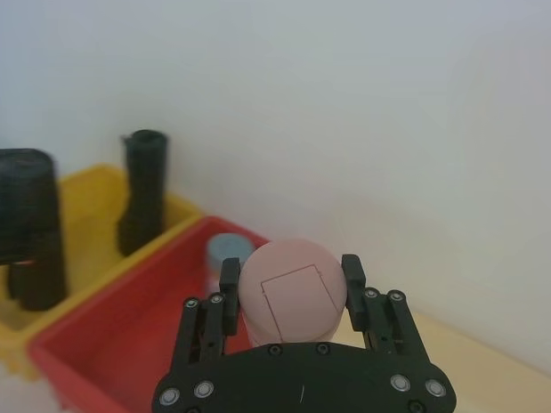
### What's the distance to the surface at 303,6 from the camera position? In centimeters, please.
Roughly 31.3 centimeters

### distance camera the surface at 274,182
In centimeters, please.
Roughly 40.2 centimeters

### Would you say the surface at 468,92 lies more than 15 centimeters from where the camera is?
Yes

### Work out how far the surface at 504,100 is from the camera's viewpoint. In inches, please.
Roughly 10.7 inches

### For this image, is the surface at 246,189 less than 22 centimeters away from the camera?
No

